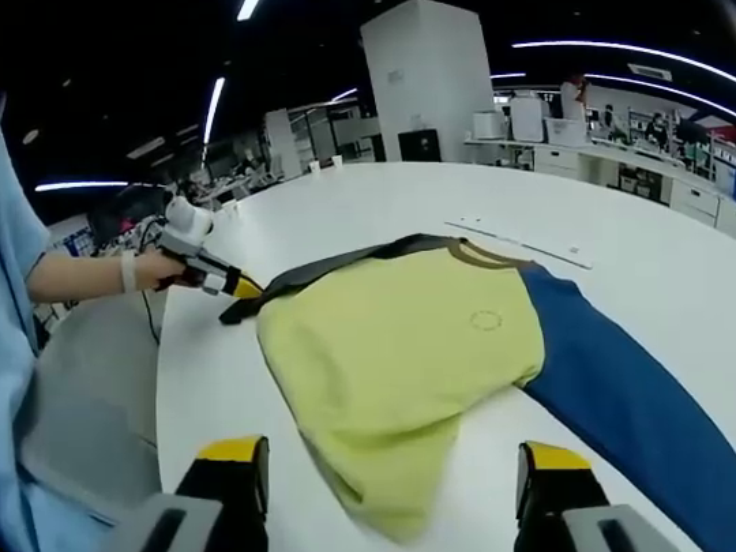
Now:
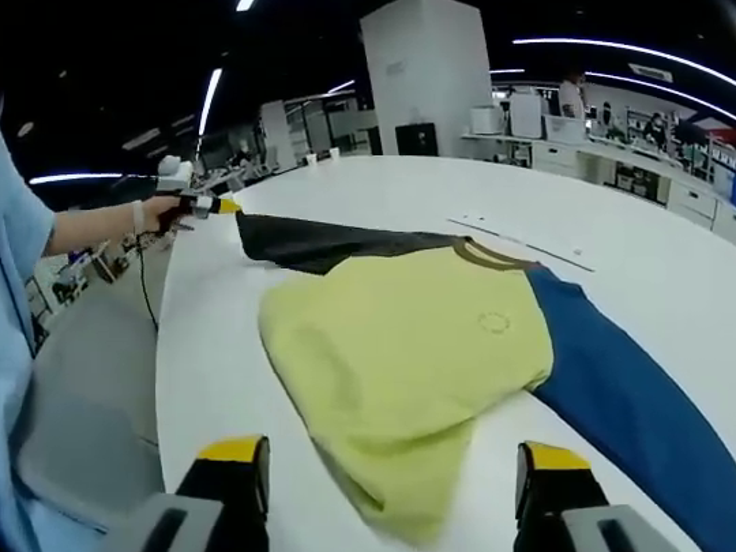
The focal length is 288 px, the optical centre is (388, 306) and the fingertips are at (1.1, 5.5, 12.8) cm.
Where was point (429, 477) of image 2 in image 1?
[411, 471]
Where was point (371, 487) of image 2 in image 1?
[352, 479]
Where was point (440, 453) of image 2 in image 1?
[425, 448]
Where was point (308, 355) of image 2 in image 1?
[302, 355]
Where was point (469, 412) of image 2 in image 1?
[457, 408]
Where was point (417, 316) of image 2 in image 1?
[409, 316]
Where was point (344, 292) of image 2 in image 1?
[339, 294]
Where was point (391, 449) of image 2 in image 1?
[376, 443]
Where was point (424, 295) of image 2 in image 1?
[417, 295]
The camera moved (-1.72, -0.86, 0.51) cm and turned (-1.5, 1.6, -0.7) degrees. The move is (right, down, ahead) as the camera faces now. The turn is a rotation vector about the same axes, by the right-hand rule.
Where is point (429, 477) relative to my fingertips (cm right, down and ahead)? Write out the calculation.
In image 1: (411, 471)
Lens distortion: too large to triangulate
Depth by eye ≈ 16.8 cm
Right of the camera ≈ 2.8 cm
Down from the camera ≈ 11.5 cm
Offset = (right, down, depth) - fingertips = (2.8, 11.5, 16.8) - (1.1, 5.5, 12.8) = (1.7, 6.0, 4.0) cm
If I closed now, would that point be between the fingertips? no
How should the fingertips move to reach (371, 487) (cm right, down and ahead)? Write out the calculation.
In image 1: (352, 479)
Lens distortion: too large to triangulate
Depth by eye ≈ 15.5 cm
Right of the camera ≈ -1.1 cm
Down from the camera ≈ 11.3 cm
Offset = (right, down, depth) - fingertips = (-1.1, 11.3, 15.5) - (1.1, 5.5, 12.8) = (-2.2, 5.8, 2.7) cm
If I closed now, would that point be between the fingertips? no
